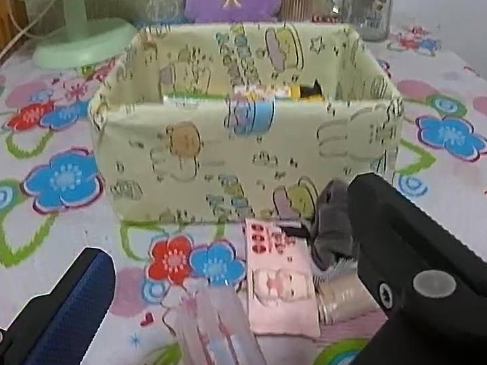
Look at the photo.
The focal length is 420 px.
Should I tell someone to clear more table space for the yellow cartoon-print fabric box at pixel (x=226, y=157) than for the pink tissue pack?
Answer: yes
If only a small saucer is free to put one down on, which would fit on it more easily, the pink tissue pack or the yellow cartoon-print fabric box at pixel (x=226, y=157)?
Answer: the pink tissue pack
